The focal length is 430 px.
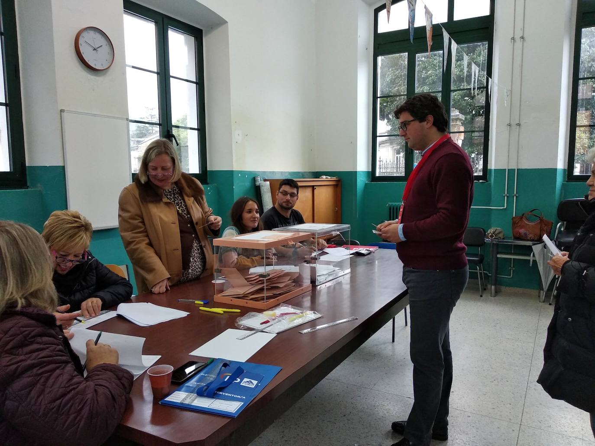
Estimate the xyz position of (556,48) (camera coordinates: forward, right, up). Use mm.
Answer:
(4430, 2692, 1817)

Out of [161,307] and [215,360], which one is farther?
[161,307]

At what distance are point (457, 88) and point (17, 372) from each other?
5.58 m

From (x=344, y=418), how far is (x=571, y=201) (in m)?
3.46

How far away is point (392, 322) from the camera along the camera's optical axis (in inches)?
144

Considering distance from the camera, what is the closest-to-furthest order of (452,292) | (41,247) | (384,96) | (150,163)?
(41,247) < (452,292) < (150,163) < (384,96)

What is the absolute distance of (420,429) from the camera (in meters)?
1.88

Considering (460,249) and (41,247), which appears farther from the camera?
(460,249)

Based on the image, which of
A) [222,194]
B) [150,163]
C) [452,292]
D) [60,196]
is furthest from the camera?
[222,194]

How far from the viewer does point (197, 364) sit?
122 cm

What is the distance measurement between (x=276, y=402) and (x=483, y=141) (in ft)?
16.5

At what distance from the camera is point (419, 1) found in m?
5.23

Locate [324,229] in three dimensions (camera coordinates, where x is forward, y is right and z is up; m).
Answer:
(2.43, 0.15, -0.04)

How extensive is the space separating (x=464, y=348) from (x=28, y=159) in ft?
11.7

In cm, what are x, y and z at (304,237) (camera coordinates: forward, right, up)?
(216, 4, -7)

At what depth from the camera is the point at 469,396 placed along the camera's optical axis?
2611mm

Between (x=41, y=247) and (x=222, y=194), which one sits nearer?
(x=41, y=247)

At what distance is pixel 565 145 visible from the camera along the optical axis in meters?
4.78

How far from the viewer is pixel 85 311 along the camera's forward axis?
1.72m

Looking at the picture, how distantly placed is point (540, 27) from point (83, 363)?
17.0ft

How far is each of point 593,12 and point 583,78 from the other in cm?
68

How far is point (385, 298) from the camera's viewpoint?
1.98m

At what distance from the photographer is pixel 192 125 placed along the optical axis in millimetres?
4508
